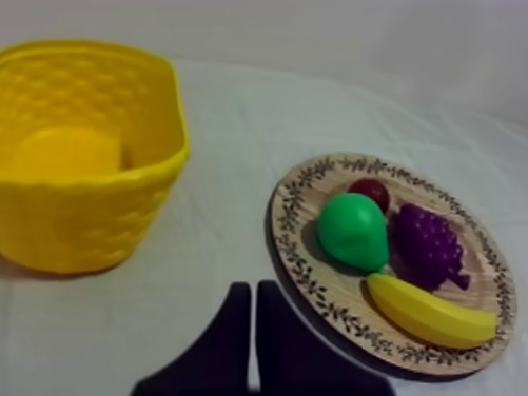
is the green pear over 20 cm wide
Nope
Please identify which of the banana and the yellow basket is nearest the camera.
The banana
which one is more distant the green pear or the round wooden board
The round wooden board
